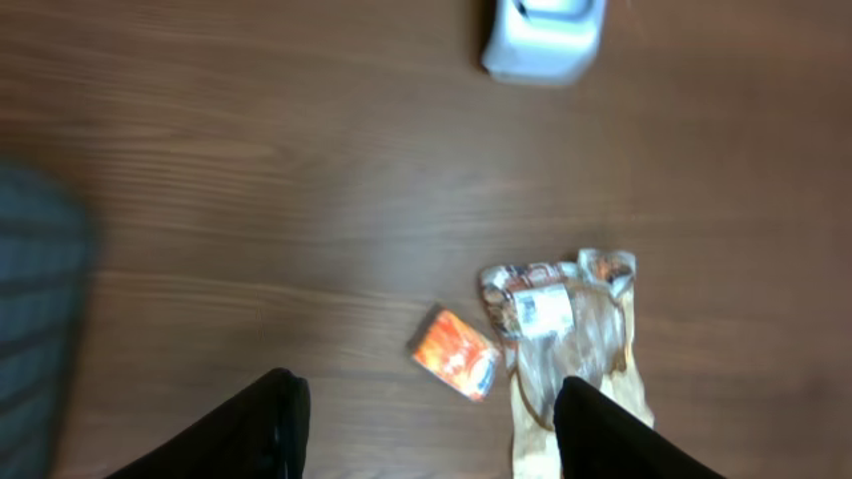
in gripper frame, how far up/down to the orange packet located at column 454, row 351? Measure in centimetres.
Down by 18.3 cm
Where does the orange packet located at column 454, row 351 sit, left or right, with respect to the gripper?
Right
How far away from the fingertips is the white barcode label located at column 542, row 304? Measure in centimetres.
31.8 cm
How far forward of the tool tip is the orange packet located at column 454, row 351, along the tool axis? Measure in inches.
9.0 in
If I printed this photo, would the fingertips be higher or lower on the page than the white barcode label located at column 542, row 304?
Lower
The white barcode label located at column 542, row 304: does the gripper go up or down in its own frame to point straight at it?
Down
